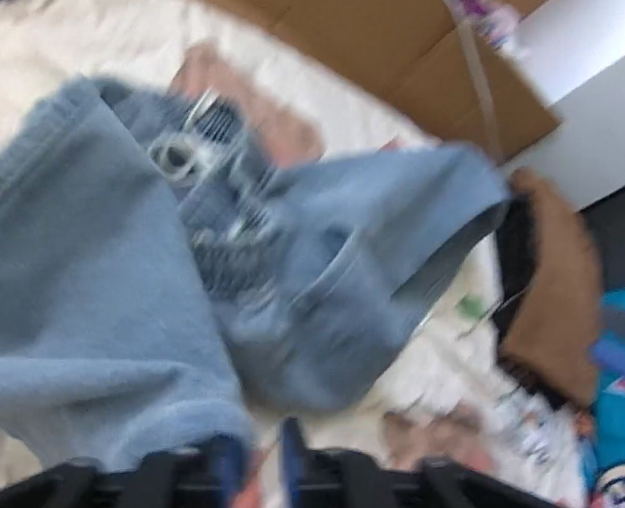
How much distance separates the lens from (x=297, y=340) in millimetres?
339

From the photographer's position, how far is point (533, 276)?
0.597 meters

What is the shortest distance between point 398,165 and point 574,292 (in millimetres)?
385

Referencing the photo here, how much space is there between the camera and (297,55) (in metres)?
0.655

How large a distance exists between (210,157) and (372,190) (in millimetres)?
161

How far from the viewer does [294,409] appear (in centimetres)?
37.8

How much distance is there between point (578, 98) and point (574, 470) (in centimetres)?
62.2

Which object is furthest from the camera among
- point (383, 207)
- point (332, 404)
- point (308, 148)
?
point (308, 148)

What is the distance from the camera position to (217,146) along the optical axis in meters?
0.387

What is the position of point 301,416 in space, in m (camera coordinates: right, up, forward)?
(-0.008, -0.137, 0.381)

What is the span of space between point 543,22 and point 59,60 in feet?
2.888

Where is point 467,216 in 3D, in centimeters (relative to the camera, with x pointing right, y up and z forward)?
(17.1, 4.5, 49.9)

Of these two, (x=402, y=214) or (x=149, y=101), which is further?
(x=402, y=214)

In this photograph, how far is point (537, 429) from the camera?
0.613 metres

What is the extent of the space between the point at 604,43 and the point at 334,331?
694 mm

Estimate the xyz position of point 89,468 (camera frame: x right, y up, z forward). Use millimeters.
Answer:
(-46, -44, 82)

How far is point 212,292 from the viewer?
0.304 meters

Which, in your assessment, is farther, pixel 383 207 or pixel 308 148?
pixel 308 148

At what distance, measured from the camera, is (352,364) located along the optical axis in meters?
0.363

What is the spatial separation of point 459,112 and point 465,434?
0.505 m

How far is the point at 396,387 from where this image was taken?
46.7 cm

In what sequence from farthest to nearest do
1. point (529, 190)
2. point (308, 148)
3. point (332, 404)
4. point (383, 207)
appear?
point (529, 190), point (308, 148), point (383, 207), point (332, 404)
